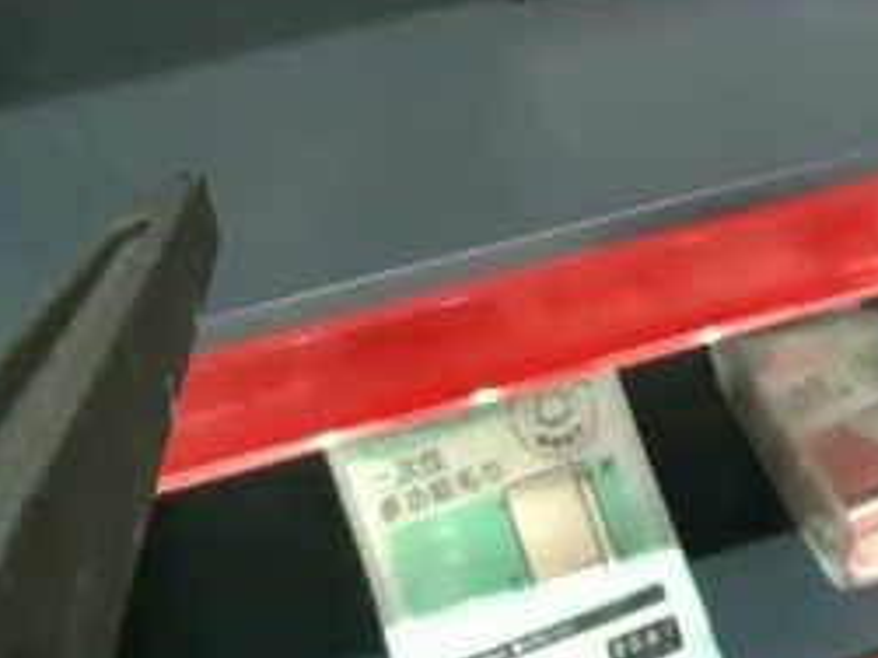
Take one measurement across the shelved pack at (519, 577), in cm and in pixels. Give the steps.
Actual size ≈ 17.6 cm
Edge pixels: (382, 622), (668, 530)
Size in the image = √((668 − 382)² + (622 − 530)²) = 300 px
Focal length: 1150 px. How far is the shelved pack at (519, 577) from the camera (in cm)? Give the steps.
Distance = focal length × actual size / size in the image = 1150 × 17.6 / 300 = 67.5 cm
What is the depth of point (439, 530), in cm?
67.8
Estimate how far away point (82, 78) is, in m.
0.449
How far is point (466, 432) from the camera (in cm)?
68.6
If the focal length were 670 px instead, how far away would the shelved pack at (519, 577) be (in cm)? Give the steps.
Distance = focal length × actual size / size in the image = 670 × 17.6 / 300 = 39.3 cm
